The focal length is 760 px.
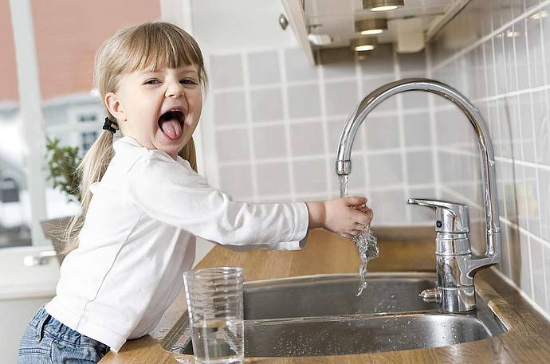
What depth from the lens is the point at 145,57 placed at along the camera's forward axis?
1180mm

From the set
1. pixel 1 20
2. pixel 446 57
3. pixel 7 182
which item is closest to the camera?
pixel 446 57

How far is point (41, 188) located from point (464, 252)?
2071 mm

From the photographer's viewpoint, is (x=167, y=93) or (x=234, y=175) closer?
(x=167, y=93)

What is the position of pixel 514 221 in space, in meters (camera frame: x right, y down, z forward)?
(0.37, 0.06, 1.17)

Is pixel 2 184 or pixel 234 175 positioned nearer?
pixel 234 175

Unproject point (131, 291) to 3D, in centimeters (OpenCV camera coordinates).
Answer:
(-20, 15, 107)

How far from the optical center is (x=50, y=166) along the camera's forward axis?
8.77ft

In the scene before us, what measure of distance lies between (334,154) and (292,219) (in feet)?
3.96

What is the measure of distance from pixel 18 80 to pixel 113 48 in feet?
5.70

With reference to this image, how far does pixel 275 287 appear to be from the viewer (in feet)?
4.94

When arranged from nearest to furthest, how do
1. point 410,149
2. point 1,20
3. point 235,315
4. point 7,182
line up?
point 235,315 < point 410,149 < point 1,20 < point 7,182

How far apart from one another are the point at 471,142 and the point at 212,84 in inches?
35.0

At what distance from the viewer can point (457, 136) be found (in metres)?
1.80

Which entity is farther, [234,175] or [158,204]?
[234,175]

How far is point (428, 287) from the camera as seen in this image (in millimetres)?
1458

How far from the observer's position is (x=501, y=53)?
1.19 meters

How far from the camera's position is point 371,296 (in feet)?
4.89

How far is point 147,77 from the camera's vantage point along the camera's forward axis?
117cm

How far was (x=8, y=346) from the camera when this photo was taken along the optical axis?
8.31 feet

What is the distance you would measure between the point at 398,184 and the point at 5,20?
1.58 m

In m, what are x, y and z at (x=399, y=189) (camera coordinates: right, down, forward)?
(0.36, 0.02, 2.21)

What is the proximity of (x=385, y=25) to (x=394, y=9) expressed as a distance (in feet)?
0.63
